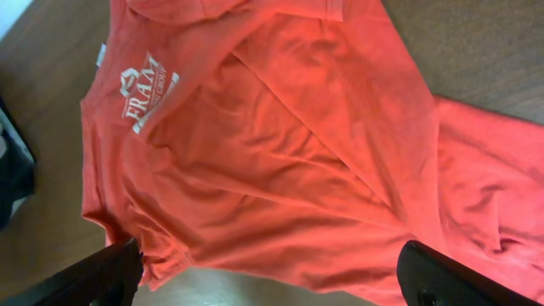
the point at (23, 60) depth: 49.3 centimetres
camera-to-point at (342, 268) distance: 30.6 centimetres
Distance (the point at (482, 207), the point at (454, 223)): 2.7 centimetres
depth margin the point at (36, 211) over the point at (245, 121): 21.5 centimetres
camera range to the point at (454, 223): 25.4 centimetres
